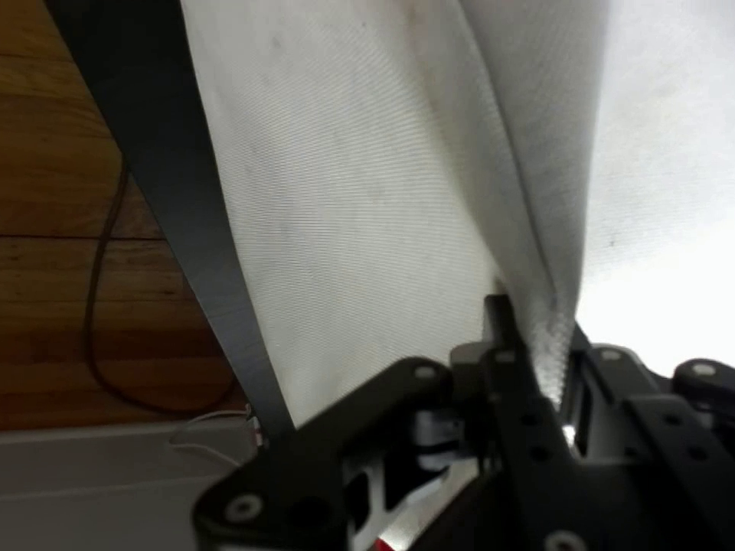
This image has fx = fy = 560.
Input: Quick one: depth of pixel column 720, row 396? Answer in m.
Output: ~0.107 meters
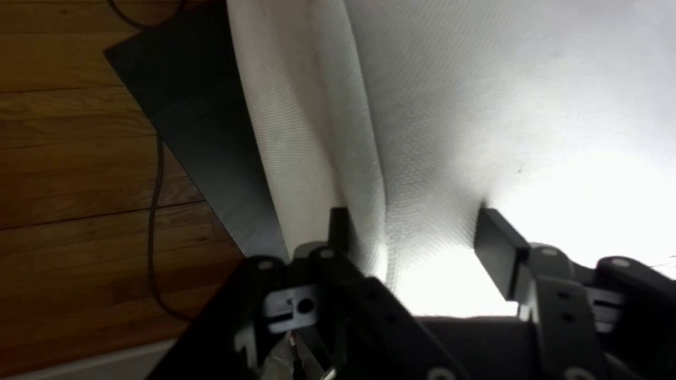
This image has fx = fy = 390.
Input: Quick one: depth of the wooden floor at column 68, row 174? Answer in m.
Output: ~0.797 meters
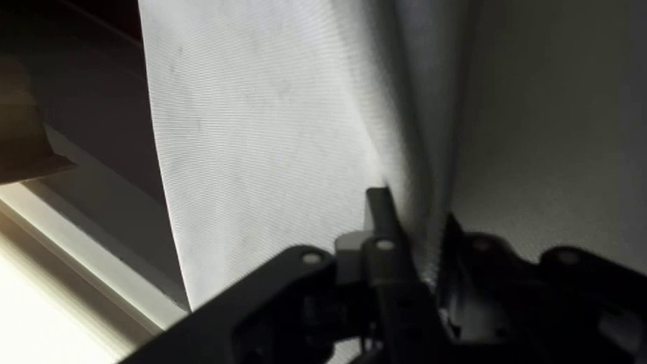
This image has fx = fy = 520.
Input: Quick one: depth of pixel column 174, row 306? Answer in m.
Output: ~0.596 meters
